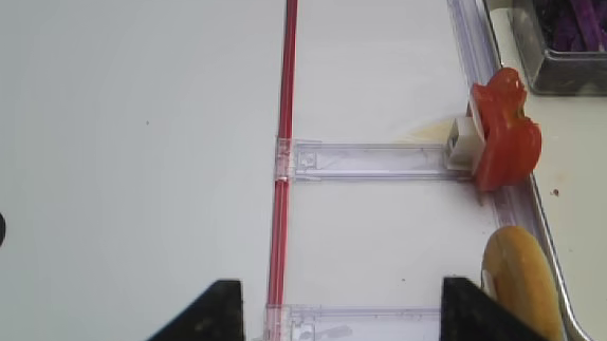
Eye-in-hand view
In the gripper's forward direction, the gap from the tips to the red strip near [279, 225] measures 24.0 cm.
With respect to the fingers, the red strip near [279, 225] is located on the left.
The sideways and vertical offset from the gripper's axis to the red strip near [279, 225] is 4.2 cm left and 8.8 cm down.
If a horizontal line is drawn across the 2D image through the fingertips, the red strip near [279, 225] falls above it.
